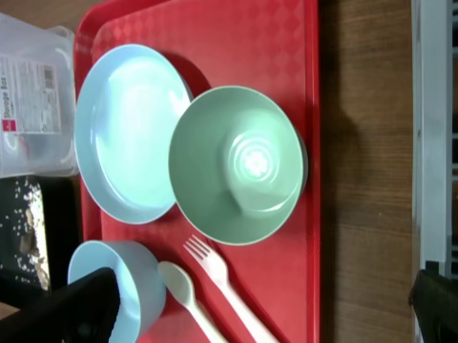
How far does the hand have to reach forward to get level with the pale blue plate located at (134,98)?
About 0.267 m, forward only.
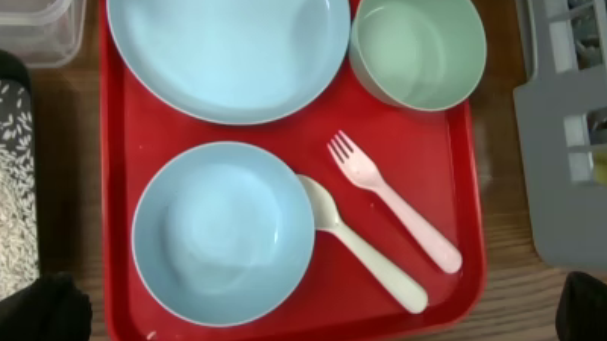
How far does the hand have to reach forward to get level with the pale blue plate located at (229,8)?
About 0.323 m, forward only.
